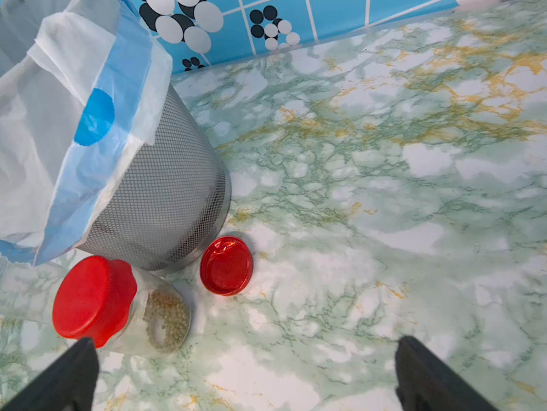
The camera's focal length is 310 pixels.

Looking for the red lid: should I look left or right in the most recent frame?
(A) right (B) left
B
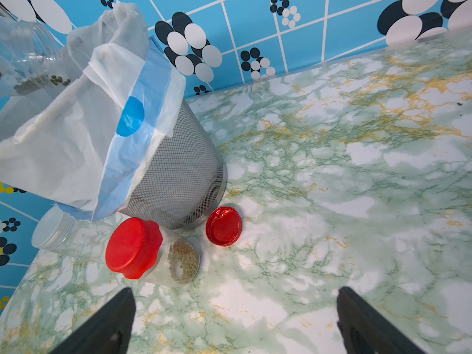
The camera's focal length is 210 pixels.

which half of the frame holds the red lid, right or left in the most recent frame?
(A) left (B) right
A
